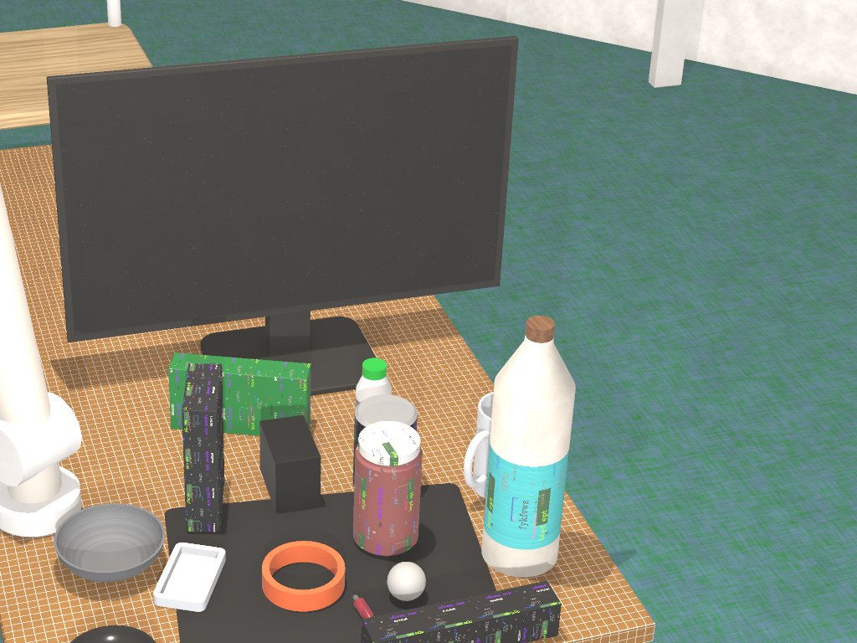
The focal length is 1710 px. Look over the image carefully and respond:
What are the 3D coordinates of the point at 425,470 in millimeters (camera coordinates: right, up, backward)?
(-4, -183, -2102)

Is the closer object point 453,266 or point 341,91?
point 341,91

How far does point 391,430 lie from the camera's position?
192.3 centimetres

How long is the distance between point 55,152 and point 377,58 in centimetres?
40.4

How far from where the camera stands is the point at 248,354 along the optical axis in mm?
2289

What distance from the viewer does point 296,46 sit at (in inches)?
188.74

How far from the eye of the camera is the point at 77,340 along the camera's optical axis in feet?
7.12

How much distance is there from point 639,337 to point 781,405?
344 mm

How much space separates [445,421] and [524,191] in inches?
77.51

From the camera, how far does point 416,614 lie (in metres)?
1.81

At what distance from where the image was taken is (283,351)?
228.8 cm

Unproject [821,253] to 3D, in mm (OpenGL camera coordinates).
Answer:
(895, 155, -3904)

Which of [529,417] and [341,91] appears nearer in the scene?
[529,417]

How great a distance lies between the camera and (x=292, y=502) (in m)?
2.02

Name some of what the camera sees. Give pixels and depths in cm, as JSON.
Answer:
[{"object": "monitor", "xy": [281, 193], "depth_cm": 215.2}, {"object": "box", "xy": [247, 390], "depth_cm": 211.3}]

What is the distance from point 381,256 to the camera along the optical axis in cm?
224.8

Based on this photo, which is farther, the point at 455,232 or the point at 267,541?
the point at 455,232

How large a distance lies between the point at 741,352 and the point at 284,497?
5.674ft
